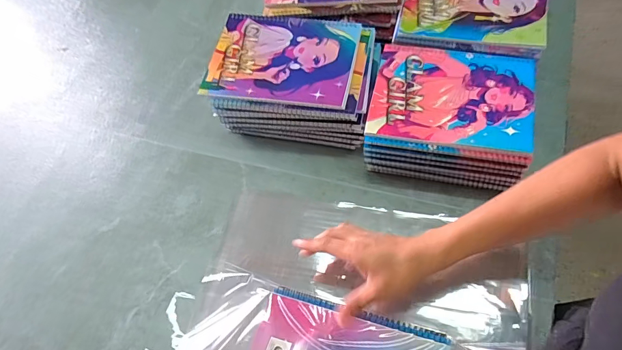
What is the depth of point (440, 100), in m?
0.483
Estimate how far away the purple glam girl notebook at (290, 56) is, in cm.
52.7
